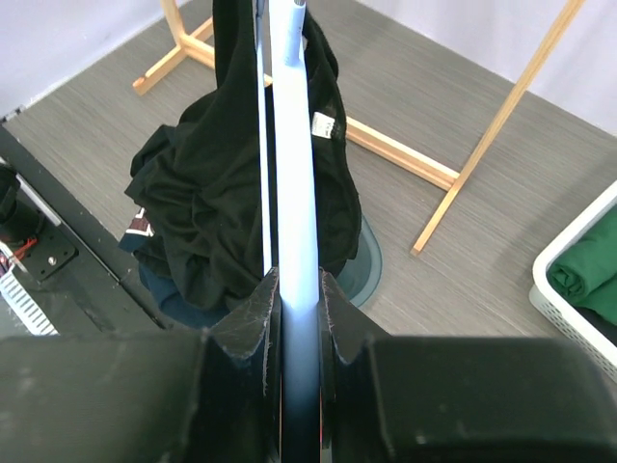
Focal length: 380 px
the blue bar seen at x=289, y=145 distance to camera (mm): 117
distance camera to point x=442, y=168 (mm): 591
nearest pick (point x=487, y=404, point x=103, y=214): point x=487, y=404
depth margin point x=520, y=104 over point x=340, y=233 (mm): 271
